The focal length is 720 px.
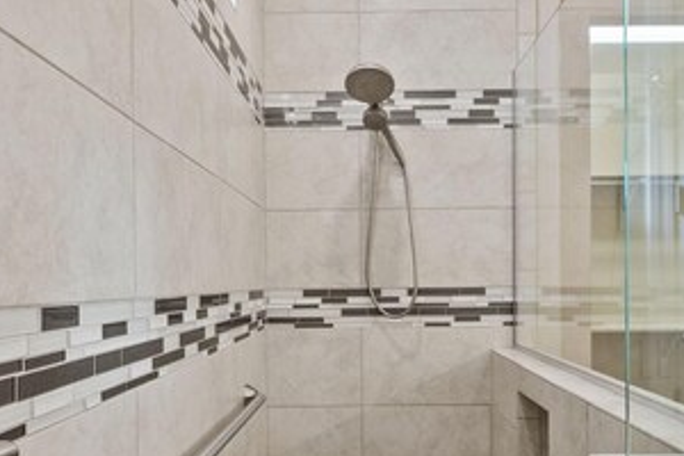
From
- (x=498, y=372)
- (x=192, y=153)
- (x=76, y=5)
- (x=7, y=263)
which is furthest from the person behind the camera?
(x=498, y=372)

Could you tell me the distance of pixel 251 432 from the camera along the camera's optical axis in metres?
2.23

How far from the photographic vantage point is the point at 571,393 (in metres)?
1.53

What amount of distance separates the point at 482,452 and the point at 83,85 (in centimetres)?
203

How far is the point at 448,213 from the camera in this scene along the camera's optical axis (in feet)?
8.50

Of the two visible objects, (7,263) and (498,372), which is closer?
(7,263)

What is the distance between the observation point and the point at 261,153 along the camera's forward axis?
256 cm

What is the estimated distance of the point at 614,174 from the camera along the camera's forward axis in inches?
59.6

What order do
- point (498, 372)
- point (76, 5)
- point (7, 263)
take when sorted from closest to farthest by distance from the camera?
point (7, 263) → point (76, 5) → point (498, 372)

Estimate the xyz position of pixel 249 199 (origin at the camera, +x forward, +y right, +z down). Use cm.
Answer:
(228, -28, -8)

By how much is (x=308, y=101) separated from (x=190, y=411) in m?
1.48

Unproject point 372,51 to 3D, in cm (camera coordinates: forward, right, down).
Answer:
(266, 12, -63)

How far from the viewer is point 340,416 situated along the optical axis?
256 cm

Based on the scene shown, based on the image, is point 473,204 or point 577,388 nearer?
point 577,388

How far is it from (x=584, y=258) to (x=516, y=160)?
2.95 feet

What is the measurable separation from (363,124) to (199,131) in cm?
109

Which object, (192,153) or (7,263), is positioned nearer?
(7,263)

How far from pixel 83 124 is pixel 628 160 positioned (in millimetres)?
889

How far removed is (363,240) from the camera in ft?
8.56

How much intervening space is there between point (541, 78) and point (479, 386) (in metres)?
1.08

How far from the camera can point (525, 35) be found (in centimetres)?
263

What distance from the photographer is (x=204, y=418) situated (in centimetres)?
153

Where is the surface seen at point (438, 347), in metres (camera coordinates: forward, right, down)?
(2.56, 0.35, 0.44)
